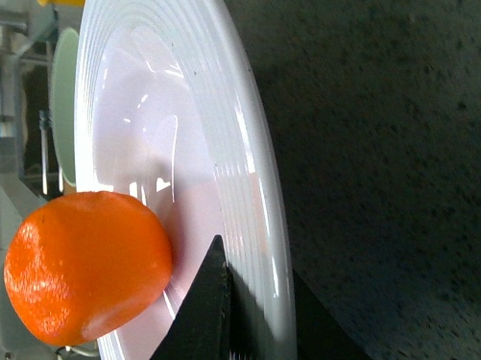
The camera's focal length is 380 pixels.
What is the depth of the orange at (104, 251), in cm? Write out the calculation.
Actual size ≈ 6.7 cm
Edge pixels: (14, 306), (158, 220)
Apparent size = √((158 − 14)² + (306 − 220)²) = 168 px
Depth = focal length × actual size ÷ apparent size = 380 × 6.7 ÷ 168 = 15.2 cm
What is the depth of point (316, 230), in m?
0.182
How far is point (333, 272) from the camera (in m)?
0.175
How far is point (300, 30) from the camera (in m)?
0.182
